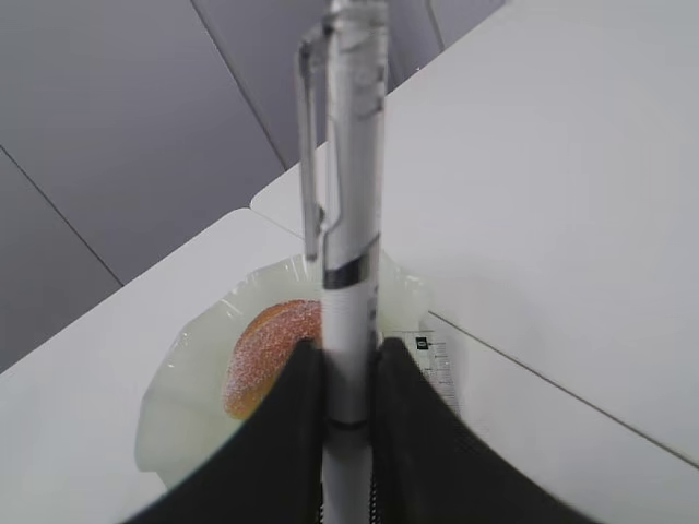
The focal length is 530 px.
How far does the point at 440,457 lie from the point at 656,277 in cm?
34.8

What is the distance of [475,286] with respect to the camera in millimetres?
427

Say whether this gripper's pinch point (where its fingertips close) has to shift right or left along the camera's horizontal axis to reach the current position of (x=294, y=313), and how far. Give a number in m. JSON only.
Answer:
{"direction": "left", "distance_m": 0.040}

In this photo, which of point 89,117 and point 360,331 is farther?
point 89,117

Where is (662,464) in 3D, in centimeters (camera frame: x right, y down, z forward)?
(15.7, 11.3, 27.3)

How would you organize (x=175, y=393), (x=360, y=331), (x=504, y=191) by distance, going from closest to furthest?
(x=360, y=331) → (x=175, y=393) → (x=504, y=191)

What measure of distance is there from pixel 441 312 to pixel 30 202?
860 millimetres

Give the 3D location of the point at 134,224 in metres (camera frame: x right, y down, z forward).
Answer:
(-0.434, -0.034, 1.076)

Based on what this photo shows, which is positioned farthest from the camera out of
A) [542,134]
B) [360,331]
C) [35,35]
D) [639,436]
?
[35,35]

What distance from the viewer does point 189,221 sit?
1.132 meters

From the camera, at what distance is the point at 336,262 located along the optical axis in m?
0.103

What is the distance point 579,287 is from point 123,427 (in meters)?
0.390

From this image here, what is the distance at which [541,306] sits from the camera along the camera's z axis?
1.260 feet

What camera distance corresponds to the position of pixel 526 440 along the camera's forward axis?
31.2cm

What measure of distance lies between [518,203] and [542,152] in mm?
82

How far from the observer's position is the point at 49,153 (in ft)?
3.150

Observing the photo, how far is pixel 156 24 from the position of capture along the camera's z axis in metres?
0.980

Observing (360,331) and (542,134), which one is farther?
(542,134)

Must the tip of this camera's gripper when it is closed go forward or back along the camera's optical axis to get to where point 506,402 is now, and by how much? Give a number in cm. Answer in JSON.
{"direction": "forward", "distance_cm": 21.6}

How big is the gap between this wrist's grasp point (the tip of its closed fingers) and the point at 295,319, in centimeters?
26.2

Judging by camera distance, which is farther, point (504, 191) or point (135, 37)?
point (135, 37)

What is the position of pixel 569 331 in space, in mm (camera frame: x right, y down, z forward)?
(144, 60, 358)

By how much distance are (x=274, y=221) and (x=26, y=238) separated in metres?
0.594

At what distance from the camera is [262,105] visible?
3.726 ft

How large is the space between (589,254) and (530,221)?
6.9 centimetres

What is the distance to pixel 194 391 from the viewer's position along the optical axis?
0.414 meters

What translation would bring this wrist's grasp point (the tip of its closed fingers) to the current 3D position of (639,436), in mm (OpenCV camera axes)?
(155, 79, 168)
